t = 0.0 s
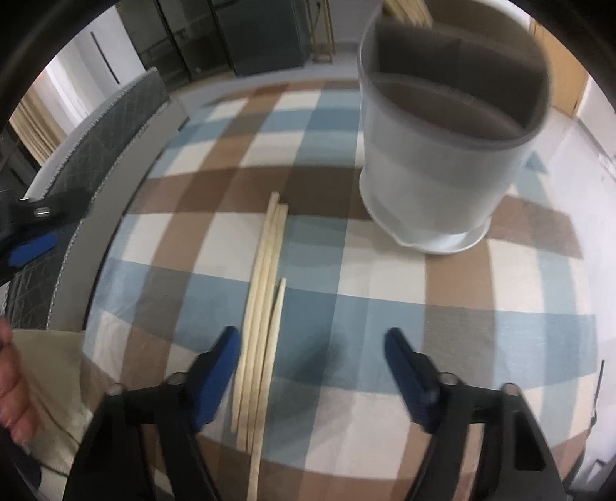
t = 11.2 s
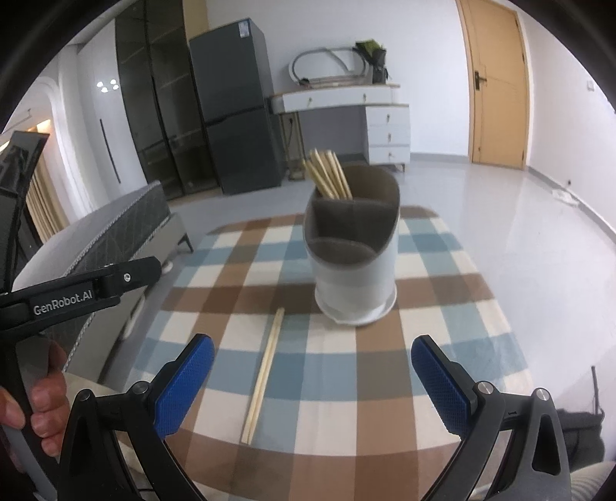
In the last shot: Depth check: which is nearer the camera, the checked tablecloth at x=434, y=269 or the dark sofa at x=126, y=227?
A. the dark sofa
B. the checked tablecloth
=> B
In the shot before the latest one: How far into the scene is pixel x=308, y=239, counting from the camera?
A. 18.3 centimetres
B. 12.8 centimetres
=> A
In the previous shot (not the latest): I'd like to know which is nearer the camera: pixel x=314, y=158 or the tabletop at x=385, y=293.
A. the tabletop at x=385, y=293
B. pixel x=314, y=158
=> A
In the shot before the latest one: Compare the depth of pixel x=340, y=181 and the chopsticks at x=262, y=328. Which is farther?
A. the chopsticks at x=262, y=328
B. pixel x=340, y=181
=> B
